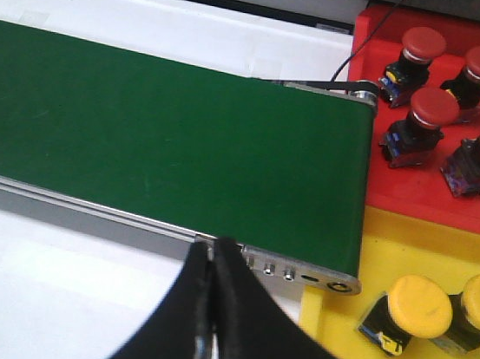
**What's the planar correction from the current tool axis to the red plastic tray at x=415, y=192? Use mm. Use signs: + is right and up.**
[182, -96]

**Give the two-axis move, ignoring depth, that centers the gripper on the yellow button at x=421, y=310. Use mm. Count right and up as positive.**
[124, -106]

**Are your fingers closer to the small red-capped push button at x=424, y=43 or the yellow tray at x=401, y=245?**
yellow tray

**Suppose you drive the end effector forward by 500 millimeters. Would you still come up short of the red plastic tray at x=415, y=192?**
No.

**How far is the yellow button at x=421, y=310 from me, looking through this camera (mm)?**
259

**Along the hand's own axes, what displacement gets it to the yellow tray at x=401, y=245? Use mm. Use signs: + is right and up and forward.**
[157, -126, 217]

